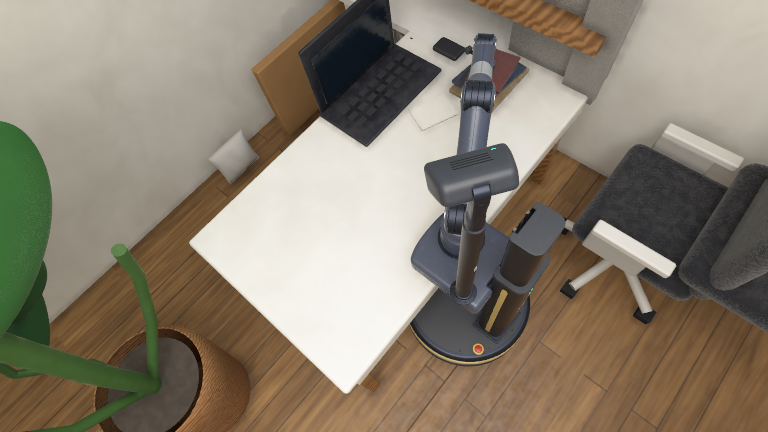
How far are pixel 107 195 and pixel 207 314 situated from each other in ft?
2.699

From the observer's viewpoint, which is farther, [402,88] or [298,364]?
[298,364]

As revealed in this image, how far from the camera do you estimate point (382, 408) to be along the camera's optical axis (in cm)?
214.4

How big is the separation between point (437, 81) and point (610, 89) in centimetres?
81.2

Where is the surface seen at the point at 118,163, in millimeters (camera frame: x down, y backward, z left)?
(-272, -2301, 1374)

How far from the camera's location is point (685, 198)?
1.832m

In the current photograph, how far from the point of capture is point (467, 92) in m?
1.277

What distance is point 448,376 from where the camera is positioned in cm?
217.3

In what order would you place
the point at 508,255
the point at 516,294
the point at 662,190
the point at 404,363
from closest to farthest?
the point at 508,255
the point at 516,294
the point at 662,190
the point at 404,363

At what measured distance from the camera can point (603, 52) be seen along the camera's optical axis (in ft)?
5.542

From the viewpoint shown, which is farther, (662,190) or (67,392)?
(67,392)

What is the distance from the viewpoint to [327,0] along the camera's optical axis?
2.787m

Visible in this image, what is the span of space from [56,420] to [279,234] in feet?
5.539

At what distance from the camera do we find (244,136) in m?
2.661

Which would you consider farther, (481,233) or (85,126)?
(85,126)

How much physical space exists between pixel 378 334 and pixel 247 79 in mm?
1821

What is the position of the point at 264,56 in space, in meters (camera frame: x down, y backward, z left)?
(-0.951, -2.649, 0.712)

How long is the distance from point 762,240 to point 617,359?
1.031 meters

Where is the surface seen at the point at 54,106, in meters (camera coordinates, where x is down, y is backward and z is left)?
(-0.471, -1.911, 1.416)

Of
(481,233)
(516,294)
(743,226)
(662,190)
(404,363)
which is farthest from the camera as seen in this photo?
(404,363)

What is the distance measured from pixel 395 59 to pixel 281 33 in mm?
962

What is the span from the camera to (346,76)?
196.2cm

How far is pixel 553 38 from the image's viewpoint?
173.3cm
